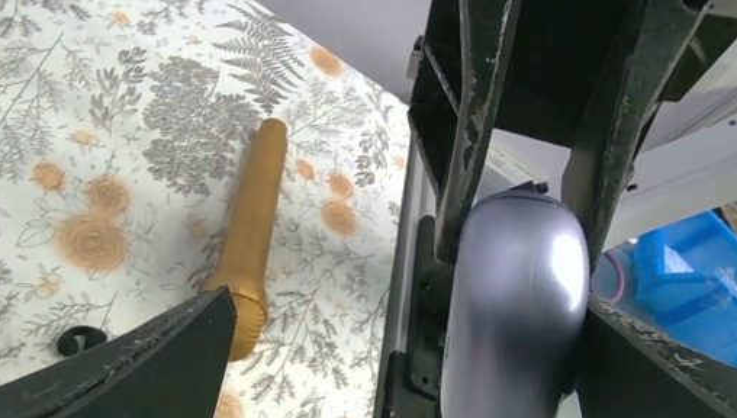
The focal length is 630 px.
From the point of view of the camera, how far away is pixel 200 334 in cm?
13.1

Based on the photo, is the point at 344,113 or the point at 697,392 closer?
the point at 697,392

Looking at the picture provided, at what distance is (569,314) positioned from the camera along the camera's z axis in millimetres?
117

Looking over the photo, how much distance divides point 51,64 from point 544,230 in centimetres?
47.3

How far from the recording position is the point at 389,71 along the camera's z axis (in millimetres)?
785

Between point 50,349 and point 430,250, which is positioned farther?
point 430,250

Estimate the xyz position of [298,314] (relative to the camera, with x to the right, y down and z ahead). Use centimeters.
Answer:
(-5.4, 8.3, 49.1)

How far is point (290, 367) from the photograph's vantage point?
1.503 ft

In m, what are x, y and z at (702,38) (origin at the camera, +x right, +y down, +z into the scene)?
(0.158, -0.080, 0.285)

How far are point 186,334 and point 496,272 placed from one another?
61 millimetres

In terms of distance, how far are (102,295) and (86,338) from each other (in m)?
0.04

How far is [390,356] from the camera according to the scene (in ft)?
1.72

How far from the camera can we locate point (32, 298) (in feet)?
1.25

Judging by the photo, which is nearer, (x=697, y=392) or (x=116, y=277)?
(x=697, y=392)

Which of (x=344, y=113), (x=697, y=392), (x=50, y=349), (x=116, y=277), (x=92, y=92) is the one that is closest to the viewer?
(x=697, y=392)

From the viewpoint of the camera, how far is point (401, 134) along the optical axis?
0.72 meters

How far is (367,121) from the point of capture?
69.2cm

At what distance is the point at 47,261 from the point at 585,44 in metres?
0.35

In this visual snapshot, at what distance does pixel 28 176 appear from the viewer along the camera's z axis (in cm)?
42.5

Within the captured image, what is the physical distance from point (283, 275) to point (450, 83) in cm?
35.0

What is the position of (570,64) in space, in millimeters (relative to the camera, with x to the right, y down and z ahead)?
(63, -45, 193)

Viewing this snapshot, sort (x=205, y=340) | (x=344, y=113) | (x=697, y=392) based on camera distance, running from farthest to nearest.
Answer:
(x=344, y=113) > (x=205, y=340) > (x=697, y=392)

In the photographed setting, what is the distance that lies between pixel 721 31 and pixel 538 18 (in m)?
0.15
